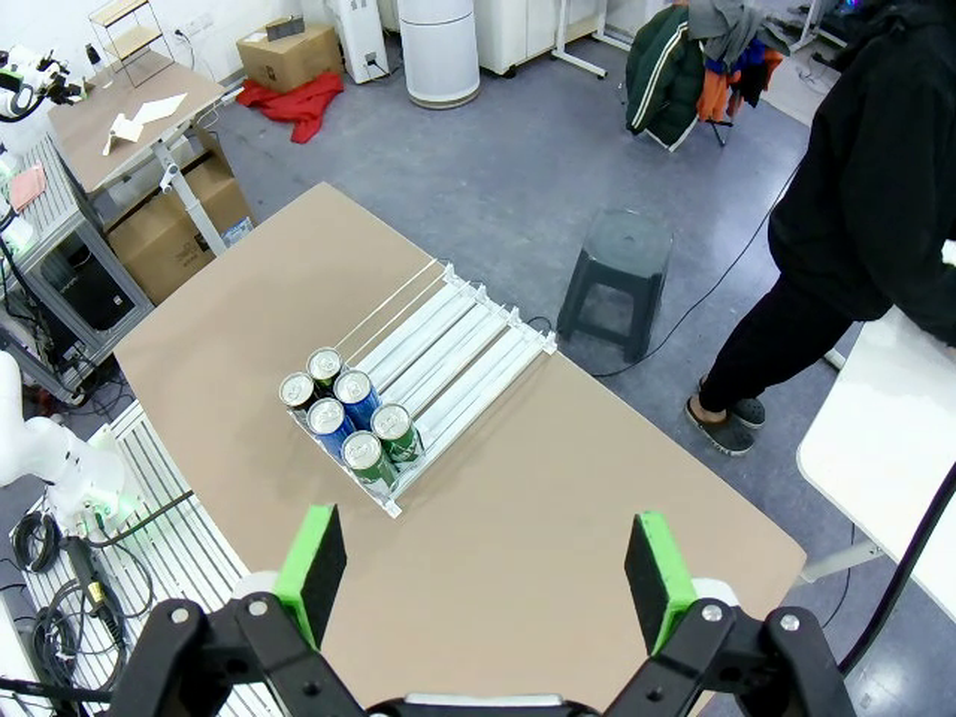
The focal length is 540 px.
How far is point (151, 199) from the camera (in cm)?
186.6
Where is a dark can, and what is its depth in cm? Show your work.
Location: (326, 418)
Opposite edges: (319, 439), (346, 415)
Size in pixels = √((346 - 319)² + (439 - 415)²) = 36 px
Real size ≈ 4.8 cm
Distance = focal length · real size / size in pixels = 540 · 4.8 / 36 = 72.0 cm
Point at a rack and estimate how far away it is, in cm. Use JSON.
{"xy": [124, 45], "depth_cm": 145.6}
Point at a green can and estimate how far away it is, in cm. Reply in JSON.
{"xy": [393, 426], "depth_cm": 67.5}
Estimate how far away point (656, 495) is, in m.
0.75
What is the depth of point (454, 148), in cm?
244.1
